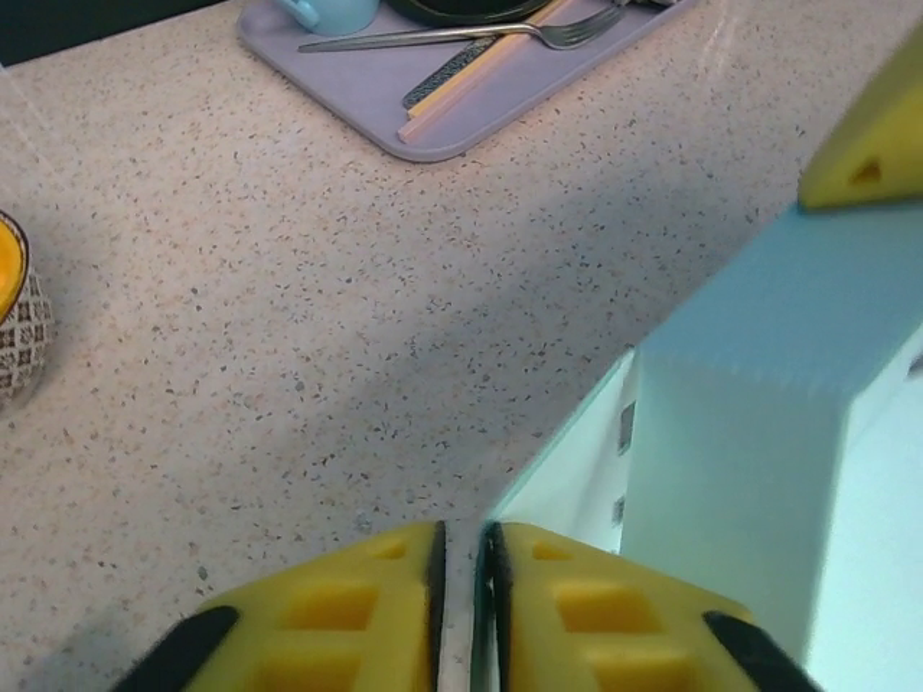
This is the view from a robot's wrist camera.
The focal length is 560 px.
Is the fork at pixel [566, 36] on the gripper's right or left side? right
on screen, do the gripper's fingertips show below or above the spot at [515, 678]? Above
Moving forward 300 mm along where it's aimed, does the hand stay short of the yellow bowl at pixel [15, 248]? No
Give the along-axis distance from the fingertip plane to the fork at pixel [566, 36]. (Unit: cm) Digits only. 37.5
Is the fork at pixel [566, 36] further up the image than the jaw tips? Yes
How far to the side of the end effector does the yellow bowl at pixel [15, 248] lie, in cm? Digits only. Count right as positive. -18.6
